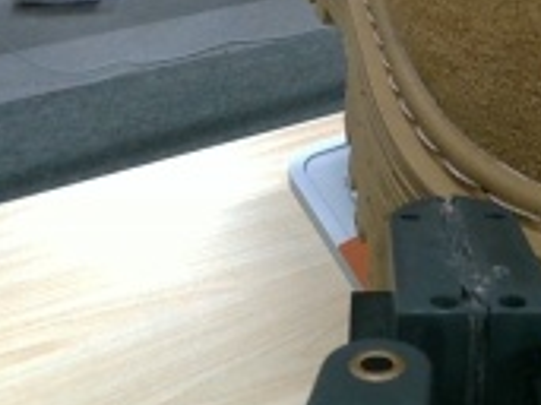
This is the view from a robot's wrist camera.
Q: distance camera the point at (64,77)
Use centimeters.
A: approximately 171.4cm
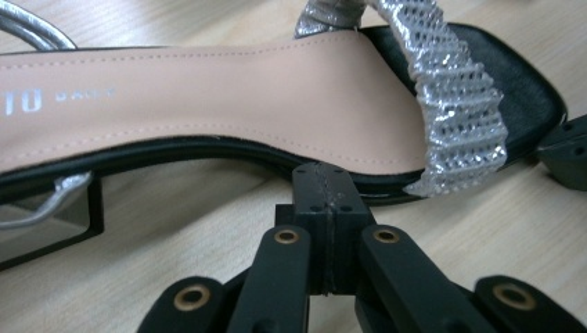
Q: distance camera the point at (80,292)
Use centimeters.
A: approximately 10.5cm
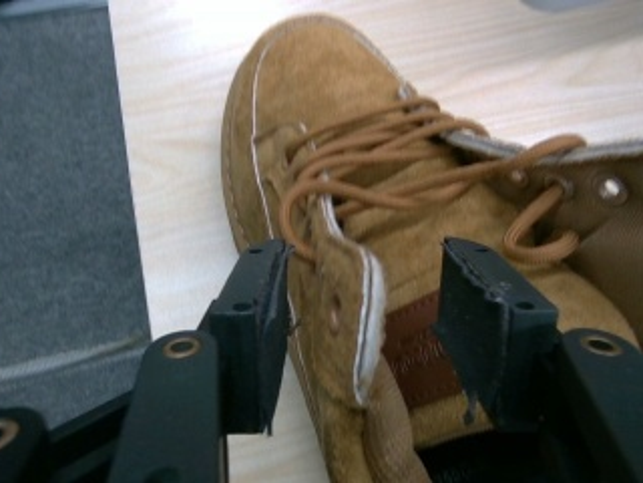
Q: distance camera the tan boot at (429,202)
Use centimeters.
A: approximately 15.5cm
